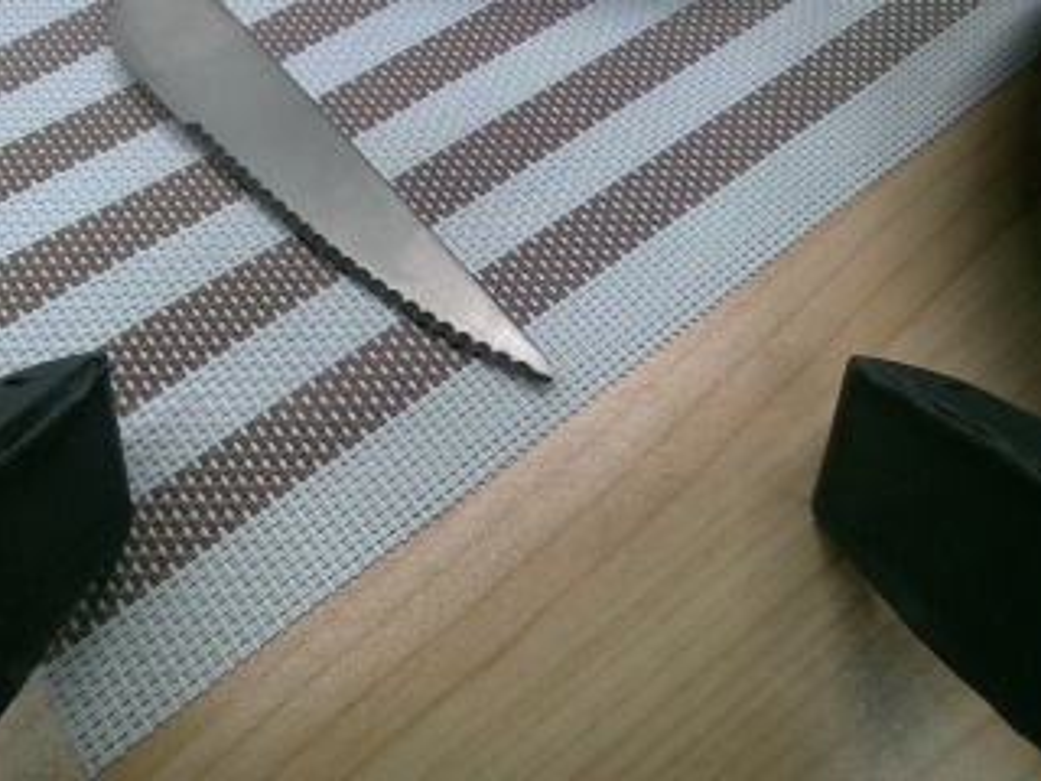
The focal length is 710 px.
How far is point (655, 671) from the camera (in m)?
0.088
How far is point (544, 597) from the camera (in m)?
0.091
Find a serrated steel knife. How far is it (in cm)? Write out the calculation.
Pixel: (330, 180)
Edges: (291, 230), (366, 158)
Size in the image = sqrt((366 - 291)^2 + (230 - 158)^2) = 104 px
True size ≈ 1.8 cm
Distance from the camera = focal length * true size / size in the image = 710 * 1.8 / 104 = 12.3 cm
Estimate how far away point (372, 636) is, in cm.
8.9
